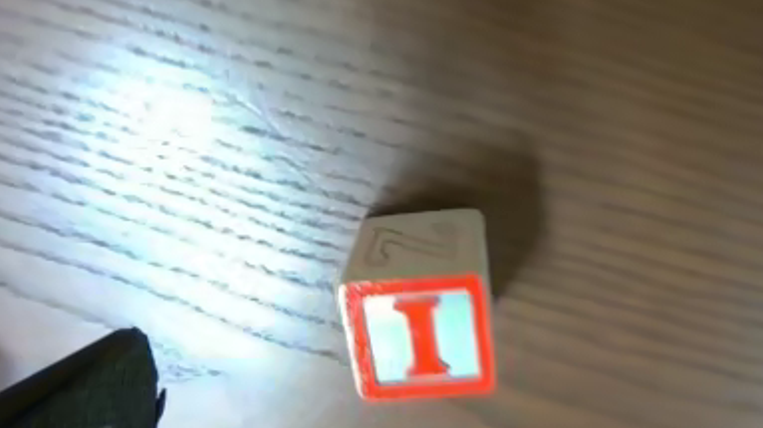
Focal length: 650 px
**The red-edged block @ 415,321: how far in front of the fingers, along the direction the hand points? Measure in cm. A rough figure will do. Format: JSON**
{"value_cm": 3}

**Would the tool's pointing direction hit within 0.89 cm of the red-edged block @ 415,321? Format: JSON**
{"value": false}

